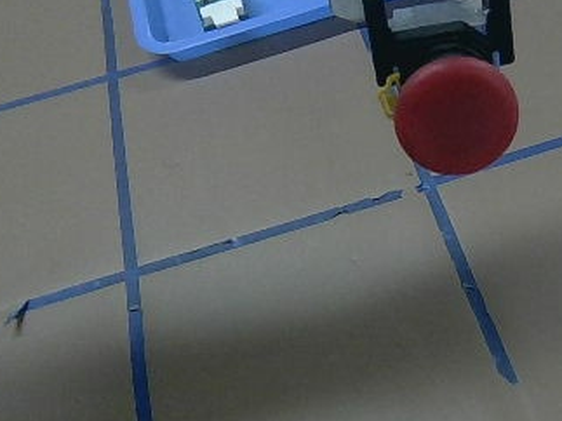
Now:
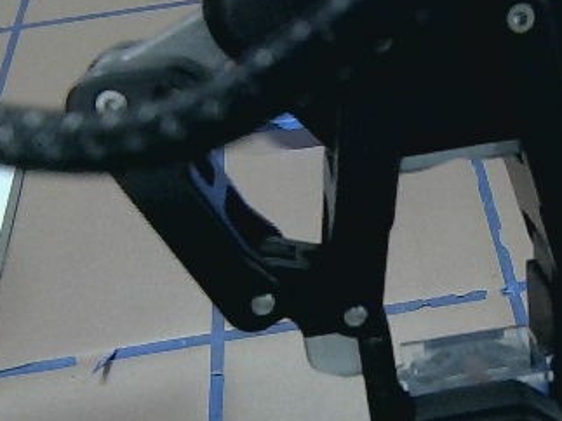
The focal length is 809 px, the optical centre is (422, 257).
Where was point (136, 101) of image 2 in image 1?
moved
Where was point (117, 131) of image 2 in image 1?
moved
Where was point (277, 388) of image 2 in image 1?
[198, 314]
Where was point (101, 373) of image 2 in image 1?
[15, 325]
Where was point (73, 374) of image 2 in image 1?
out of view
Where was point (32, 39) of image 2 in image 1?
out of view
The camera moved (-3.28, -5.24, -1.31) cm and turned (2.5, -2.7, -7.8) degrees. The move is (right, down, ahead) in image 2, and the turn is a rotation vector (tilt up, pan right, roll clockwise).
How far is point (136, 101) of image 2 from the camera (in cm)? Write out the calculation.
Same point in image 1: it moved, so can't triangulate
Depth by eye: about 14.9 cm
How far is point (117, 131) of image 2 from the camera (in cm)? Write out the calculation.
Same point in image 1: it moved, so can't triangulate
Depth by eye: about 12.5 cm
